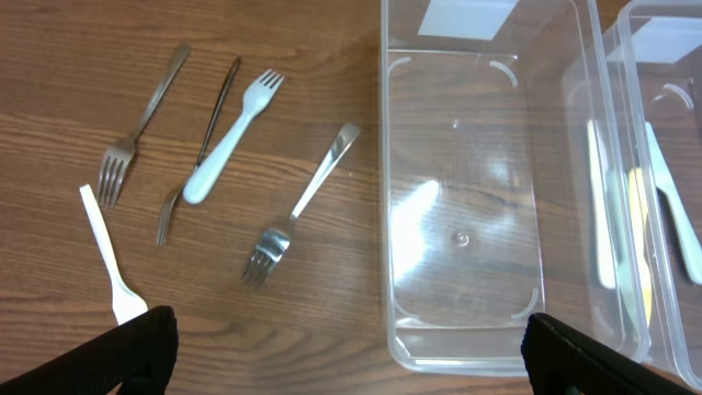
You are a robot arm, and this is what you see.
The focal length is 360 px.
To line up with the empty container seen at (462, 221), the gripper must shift right.
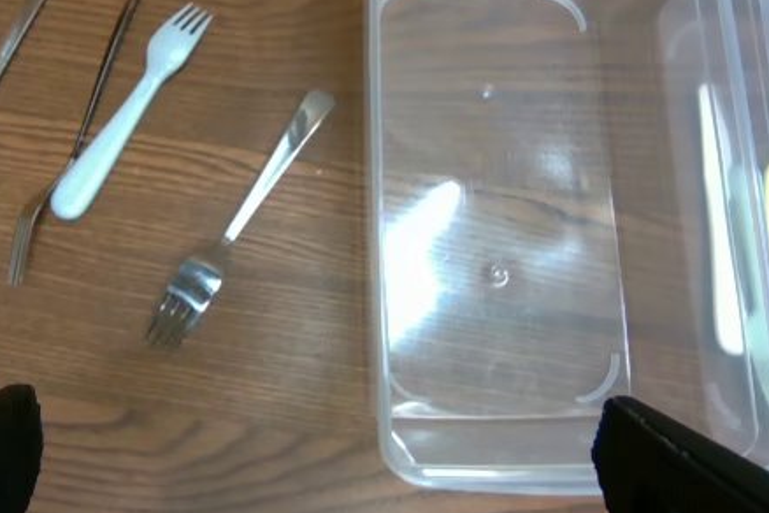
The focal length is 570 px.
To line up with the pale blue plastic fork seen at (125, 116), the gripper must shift left.
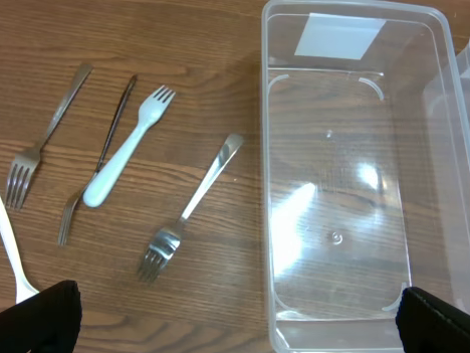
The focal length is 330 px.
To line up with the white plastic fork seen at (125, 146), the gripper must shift left.
